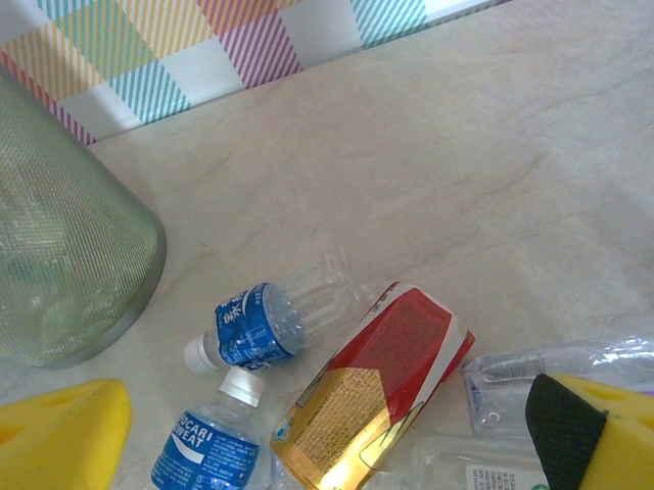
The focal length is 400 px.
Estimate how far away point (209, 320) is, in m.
0.39
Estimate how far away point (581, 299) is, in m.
0.29
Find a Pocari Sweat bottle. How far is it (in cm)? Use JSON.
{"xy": [209, 453], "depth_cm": 26.1}
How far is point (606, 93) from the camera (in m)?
0.37
